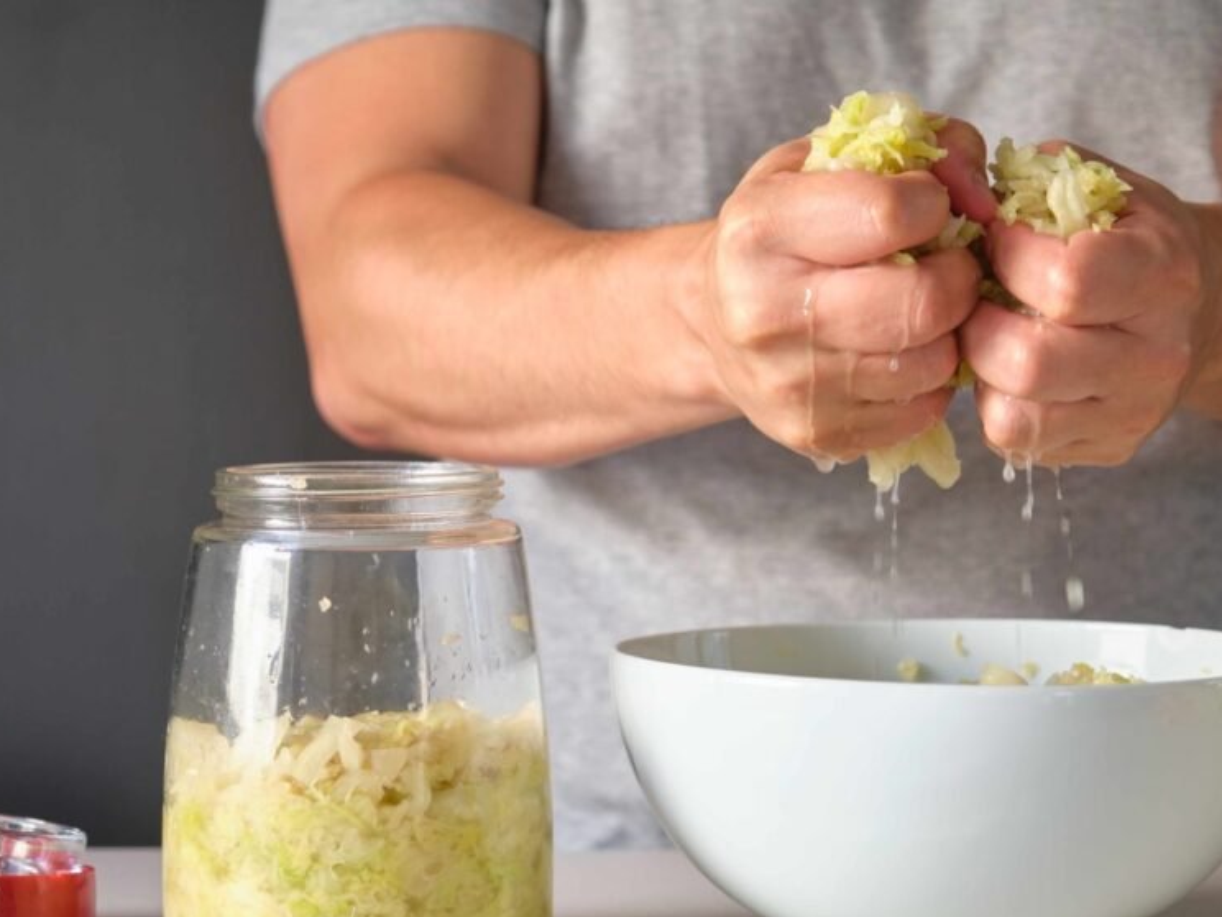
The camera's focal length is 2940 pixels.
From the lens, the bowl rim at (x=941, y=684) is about 109.0 cm away.
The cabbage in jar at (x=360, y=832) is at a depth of 100.0 cm.
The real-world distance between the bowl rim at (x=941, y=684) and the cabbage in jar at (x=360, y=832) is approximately 23.3 cm.
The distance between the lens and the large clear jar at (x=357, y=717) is 102.3 cm.
